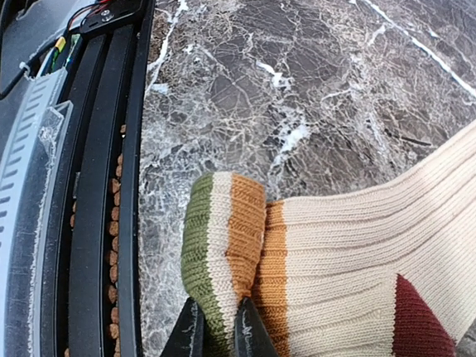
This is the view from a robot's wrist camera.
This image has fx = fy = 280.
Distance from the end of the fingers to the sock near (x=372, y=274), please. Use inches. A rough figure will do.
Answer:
Roughly 2 in.
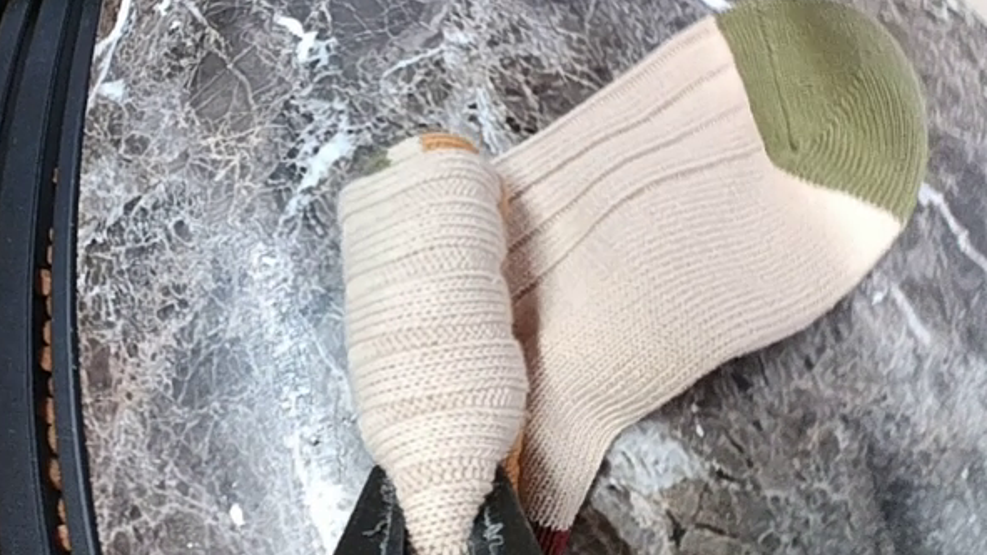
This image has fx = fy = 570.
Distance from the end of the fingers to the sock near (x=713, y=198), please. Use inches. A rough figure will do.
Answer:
Roughly 3 in.
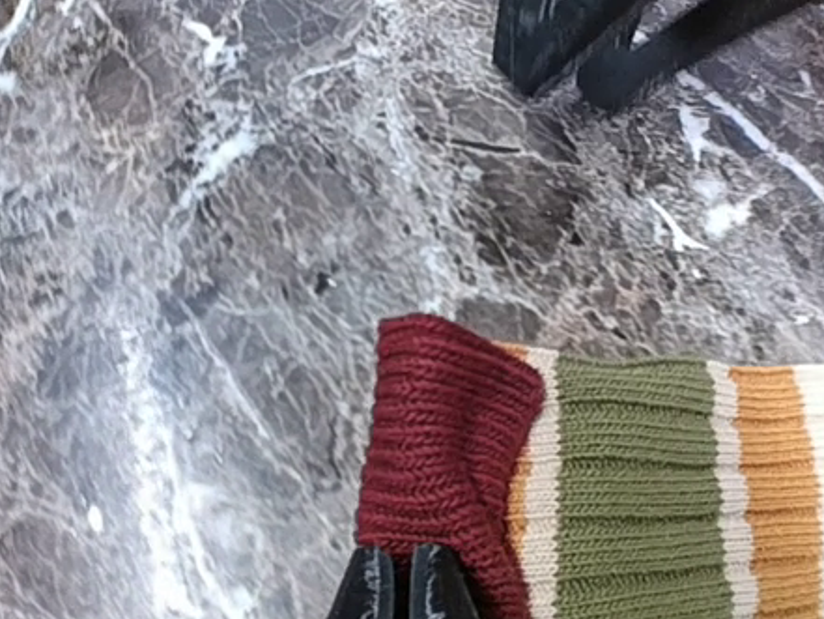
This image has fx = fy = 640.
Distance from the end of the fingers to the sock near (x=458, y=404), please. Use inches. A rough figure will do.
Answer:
Roughly 1 in.
